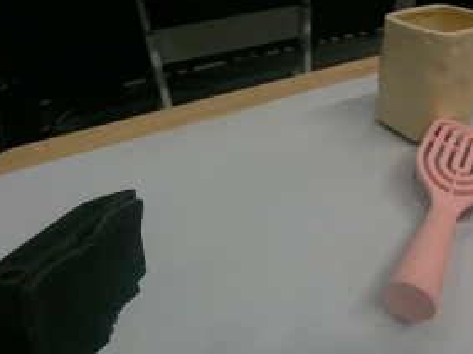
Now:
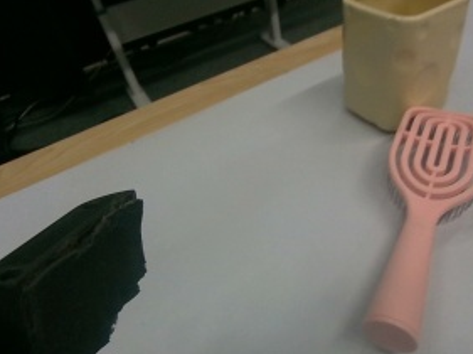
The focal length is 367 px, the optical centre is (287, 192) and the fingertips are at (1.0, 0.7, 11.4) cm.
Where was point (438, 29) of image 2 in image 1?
[471, 48]
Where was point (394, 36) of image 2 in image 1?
[430, 49]
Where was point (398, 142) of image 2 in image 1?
[425, 144]
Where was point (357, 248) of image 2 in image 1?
[380, 235]
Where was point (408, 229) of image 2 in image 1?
[431, 217]
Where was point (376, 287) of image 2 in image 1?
[397, 263]
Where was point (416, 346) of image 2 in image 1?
[435, 311]
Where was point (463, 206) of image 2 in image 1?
out of view
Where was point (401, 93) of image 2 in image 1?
[431, 104]
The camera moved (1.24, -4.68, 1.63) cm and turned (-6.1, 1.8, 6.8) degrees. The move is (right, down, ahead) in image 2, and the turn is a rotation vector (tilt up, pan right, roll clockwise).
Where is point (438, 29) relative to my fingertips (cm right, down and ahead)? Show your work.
Same point in image 1: (471, 48)
Lens distortion: small
Corrected for the turn = (471, 48) rotated by (6.1, -1.8, -6.8) degrees = (445, -18)
Parallax in y = -18 − 29 = -47 px
Pixels from centre = -18 − 192 = -210 px
Depth = (focal length × move down − pixels from centre × move ahead) / parallax = (367 × (-4.68) − (-210) × 1.63) / (-47) = (-1717.56 − (-342.3)) / (-47) = -1375.26 / (-47) = 29.3 cm
Right of the camera ≈ 12.2 cm
Down from the camera ≈ -13.2 cm
Offset = (right, down, depth) − fingertips = (12.2, -13.2, 29.3) − (1.0, 0.7, 11.4) = (11.2, -13.9, 17.9) cm
Between the fingers? no
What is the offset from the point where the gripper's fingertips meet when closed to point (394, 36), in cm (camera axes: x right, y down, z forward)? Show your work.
Same point in image 1: (430, 49)
Lens distortion: small
Corrected for the turn = (430, 49) rotated by (6.1, -1.8, -6.8) degrees = (403, -12)
Parallax in y = -12 − 36 = -48 px
Pixels from centre = -12 − 192 = -204 px
Depth = (focal length × move down − pixels from centre × move ahead) / parallax = (367 × (-4.68) − (-204) × 1.63) / (-48) = (-1717.56 − (-332.52)) / (-48) = -1385.04 / (-48) = 28.9 cm
Right of the camera = (x − centre x) × depth / focal length = (394 − 287) × 28.9 / 367 = 8.4 cm
Down from the camera = (y − centre y) × depth / focal length = (36 − 192) × 28.9 / 367 = -12.3 cm
Offset = (right, down, depth) − fingertips = (8.4, -12.3, 28.9) − (1.0, 0.7, 11.4) = (7.4, -13.0, 17.5) cm
Between the fingers? no
